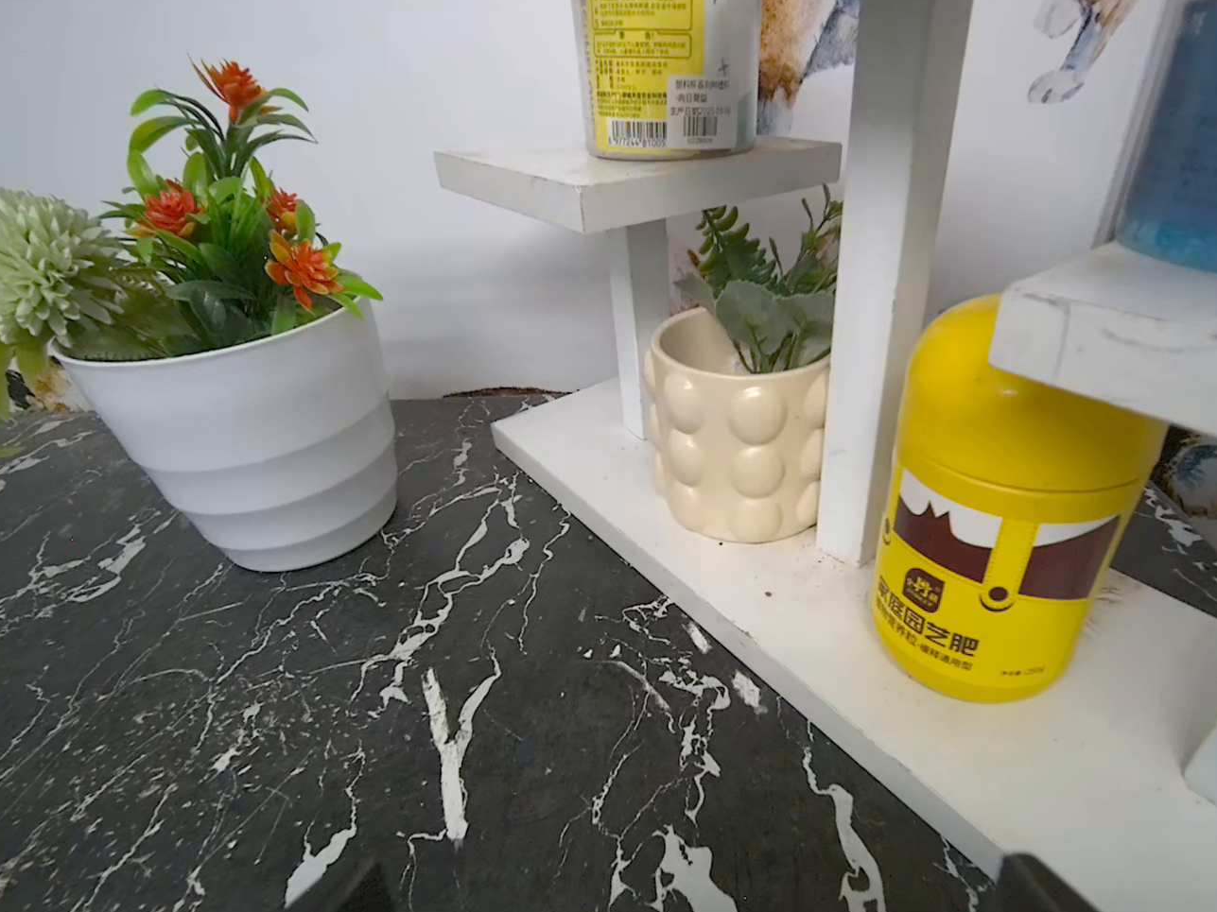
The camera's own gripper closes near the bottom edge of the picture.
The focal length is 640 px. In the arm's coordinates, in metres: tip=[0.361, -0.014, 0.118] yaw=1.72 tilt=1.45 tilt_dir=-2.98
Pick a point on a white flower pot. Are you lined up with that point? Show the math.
White flower pot: pixel (258, 429)
Spot straight below the gripper: below the image
Error right in the image: about -0.193 m
Error up in the image: about 0.201 m
Image right, in the arm's axes = (cos(yaw), sin(yaw)) = (cos(1.72), sin(1.72)) = (-0.149, 0.989)
Image up, in the arm's axes = (-sin(yaw), cos(yaw)) = (-0.989, -0.149)
Move = error right * image right + error up * image up = -0.193 * (-0.149, 0.989) + 0.201 * (-0.989, -0.149) = (-0.170, -0.221) m
Target = tip + move = (0.361, -0.014) + (-0.170, -0.221) = (0.191, -0.235) m
Distance to move = sqrt((-0.170)^2 + (-0.221)^2) = 0.279 m
Lined up (within 0.02 m)? 0.279 >= 0.02, so no
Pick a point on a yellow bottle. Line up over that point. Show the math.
Yellow bottle: pixel (1021, 464)
Spot straight below the gripper: below the image
Error right in the image: about 0.089 m
Error up in the image: about 0.102 m
Image right, in the arm's axes = (cos(yaw), sin(yaw)) = (cos(1.72), sin(1.72)) = (-0.149, 0.989)
Image up, in the arm's axes = (-sin(yaw), cos(yaw)) = (-0.989, -0.149)
Move = error right * image right + error up * image up = 0.089 * (-0.149, 0.989) + 0.102 * (-0.989, -0.149) = (-0.114, 0.073) m
Target = tip + move = (0.361, -0.014) + (-0.114, 0.073) = (0.247, 0.059) m
Distance to move = sqrt((-0.114)^2 + 0.073^2) = 0.135 m
Lined up before the move (within 0.02 m)? 0.135 >= 0.02, so no
